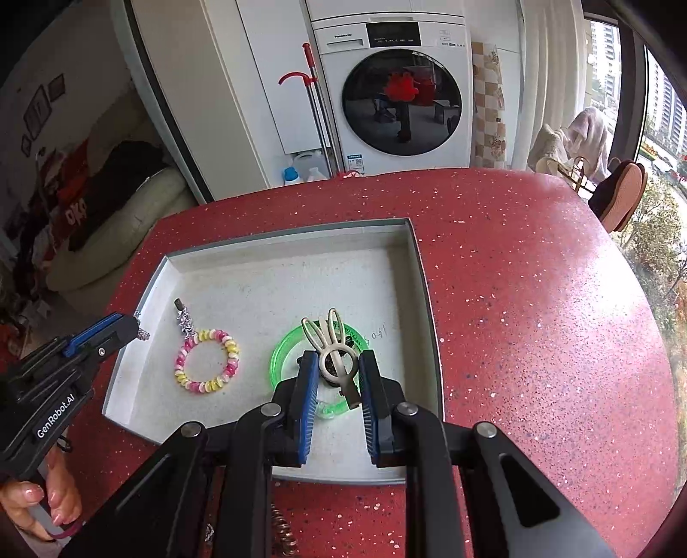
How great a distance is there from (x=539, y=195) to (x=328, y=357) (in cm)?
36.5

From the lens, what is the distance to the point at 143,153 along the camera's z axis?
2.814ft

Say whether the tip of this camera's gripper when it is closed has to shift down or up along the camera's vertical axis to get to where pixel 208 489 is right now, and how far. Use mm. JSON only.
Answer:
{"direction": "down", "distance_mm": 18}

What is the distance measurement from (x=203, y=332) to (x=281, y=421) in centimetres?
19.1

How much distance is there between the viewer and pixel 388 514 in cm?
12.4

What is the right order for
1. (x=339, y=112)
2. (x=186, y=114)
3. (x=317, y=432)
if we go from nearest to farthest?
(x=317, y=432) → (x=186, y=114) → (x=339, y=112)

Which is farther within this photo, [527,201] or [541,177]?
[541,177]

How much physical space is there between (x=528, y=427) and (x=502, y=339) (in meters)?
0.075

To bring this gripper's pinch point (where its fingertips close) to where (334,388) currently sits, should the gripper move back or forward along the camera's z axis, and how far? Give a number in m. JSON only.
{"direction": "forward", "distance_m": 0.052}

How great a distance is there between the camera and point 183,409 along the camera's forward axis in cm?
19.0

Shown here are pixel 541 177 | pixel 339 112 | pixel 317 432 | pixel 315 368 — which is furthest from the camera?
pixel 339 112

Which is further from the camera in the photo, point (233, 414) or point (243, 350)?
point (243, 350)

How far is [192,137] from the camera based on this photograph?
736 millimetres

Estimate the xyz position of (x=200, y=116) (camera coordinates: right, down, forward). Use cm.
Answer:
(-46.9, -60.9, 67.0)

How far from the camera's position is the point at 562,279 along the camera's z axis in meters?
0.194

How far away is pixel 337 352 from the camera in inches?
5.08

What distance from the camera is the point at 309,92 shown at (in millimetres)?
691

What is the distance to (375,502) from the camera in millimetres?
131

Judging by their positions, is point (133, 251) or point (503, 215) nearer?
point (503, 215)

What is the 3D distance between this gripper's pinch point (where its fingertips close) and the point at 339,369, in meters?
0.005

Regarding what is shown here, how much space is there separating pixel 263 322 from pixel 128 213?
86.1 centimetres

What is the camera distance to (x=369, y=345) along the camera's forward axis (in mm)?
197

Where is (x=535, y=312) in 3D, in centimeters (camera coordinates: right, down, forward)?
(17.5, 1.7, 18.4)

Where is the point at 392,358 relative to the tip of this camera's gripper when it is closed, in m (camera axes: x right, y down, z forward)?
(0.040, 0.011, 0.058)

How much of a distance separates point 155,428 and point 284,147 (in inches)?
47.69

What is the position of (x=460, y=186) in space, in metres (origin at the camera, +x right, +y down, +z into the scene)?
(0.166, -0.144, 0.307)

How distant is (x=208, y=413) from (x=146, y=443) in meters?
0.089
